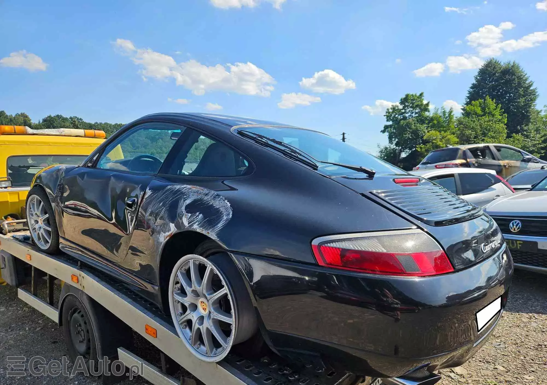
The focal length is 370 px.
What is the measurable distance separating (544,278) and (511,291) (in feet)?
2.42

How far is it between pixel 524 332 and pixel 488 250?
2.02 m

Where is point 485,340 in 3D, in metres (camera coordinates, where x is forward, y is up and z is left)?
(1.75, -0.70, -1.00)

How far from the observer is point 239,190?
184 cm

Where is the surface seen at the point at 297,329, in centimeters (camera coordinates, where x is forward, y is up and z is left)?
(155, -58, -10)

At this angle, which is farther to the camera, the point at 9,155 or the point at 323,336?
the point at 9,155

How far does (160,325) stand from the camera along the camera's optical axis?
6.93ft

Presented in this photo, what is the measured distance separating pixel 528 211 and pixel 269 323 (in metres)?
3.72

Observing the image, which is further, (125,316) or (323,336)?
(125,316)

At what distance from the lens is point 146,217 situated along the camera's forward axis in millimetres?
2186

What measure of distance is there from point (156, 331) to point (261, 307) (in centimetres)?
86

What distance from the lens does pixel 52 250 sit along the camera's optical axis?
3373 millimetres

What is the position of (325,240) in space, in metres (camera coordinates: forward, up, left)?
(1.50, -0.20, -0.21)

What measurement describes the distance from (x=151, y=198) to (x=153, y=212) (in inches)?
3.9

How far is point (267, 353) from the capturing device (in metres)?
1.89

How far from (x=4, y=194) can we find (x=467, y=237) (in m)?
5.24

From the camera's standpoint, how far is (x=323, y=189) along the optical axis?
1683mm

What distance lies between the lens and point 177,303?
2.03m

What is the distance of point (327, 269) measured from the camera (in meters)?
1.47

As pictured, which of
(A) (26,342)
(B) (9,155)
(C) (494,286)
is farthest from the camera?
(B) (9,155)

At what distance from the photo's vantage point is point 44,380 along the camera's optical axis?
2.78 meters

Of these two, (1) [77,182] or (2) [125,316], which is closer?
(2) [125,316]

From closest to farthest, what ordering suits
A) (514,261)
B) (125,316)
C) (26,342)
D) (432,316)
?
(432,316) → (125,316) → (26,342) → (514,261)
